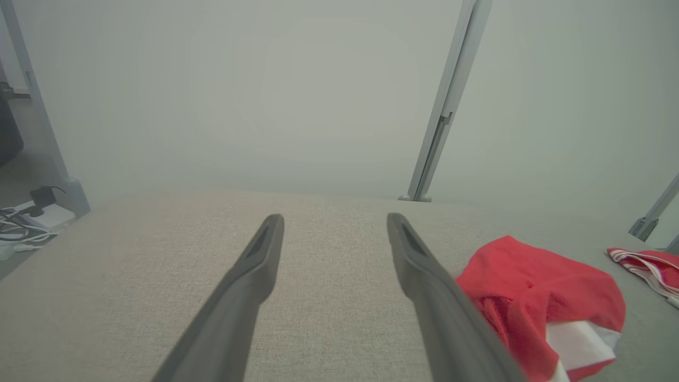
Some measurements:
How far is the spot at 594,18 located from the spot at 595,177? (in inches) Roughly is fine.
My estimate is 20 inches.
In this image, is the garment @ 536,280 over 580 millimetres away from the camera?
Nope.
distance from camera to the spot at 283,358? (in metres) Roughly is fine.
It's about 0.22 metres away.
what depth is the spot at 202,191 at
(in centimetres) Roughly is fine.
Close to 45 centimetres.
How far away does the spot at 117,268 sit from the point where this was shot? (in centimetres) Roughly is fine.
It's 28 centimetres away.
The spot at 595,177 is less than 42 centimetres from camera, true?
Nope.
